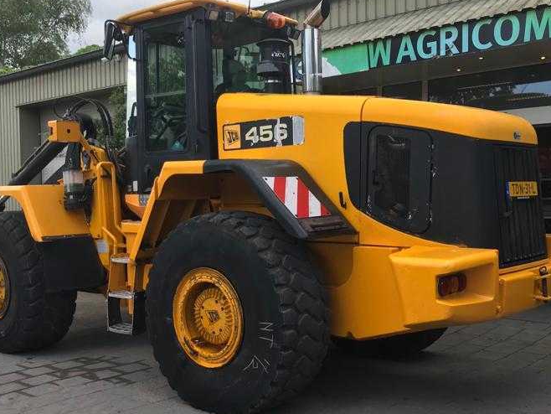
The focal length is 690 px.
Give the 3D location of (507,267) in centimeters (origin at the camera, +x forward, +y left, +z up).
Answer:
(430, -144, -38)

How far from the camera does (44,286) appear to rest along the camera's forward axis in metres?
6.09

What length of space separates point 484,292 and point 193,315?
6.22 ft

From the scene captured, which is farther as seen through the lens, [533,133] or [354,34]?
[354,34]

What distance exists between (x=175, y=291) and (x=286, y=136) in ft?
4.19

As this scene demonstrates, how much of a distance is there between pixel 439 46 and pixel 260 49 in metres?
2.29

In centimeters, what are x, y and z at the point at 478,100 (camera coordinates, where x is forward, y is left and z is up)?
(841, -243, 127)

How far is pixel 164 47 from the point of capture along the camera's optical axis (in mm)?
5481

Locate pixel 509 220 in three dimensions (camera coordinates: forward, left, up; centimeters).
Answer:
(441, -148, -9)

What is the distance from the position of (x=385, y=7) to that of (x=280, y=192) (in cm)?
490

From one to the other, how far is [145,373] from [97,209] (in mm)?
1521

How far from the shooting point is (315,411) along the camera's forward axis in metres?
4.59

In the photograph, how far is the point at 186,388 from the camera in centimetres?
457

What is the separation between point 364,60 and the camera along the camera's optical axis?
7.61m

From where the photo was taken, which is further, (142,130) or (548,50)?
(548,50)

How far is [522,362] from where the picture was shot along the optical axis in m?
5.93

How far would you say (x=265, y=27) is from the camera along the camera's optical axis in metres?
5.65

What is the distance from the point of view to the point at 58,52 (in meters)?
32.3

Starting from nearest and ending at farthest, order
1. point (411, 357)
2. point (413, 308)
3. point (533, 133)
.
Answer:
1. point (413, 308)
2. point (533, 133)
3. point (411, 357)

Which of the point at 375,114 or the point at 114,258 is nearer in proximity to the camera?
the point at 375,114

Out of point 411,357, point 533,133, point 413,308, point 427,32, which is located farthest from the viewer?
point 427,32

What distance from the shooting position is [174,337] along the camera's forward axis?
461 centimetres

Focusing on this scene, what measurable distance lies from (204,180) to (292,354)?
5.42ft
